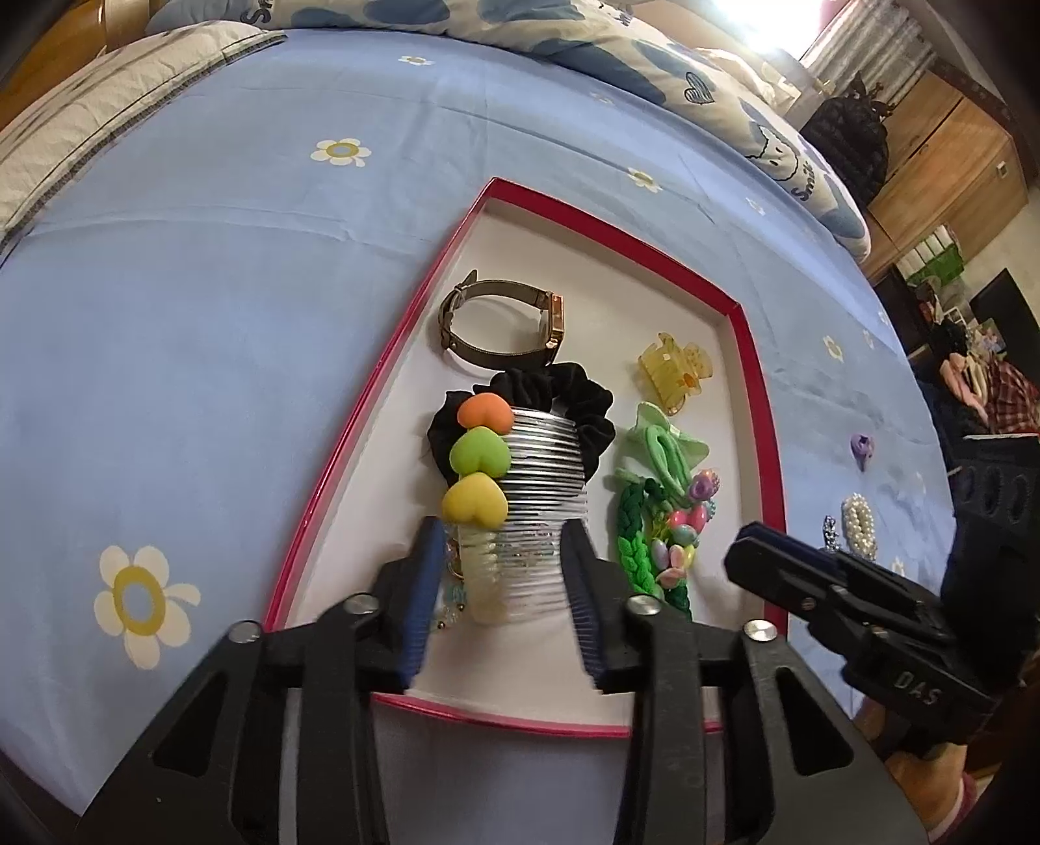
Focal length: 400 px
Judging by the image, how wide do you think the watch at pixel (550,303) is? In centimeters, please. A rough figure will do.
6
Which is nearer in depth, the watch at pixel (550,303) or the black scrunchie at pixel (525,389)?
black scrunchie
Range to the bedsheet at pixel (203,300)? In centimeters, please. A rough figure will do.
15
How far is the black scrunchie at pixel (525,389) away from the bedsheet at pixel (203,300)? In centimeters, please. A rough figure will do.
16
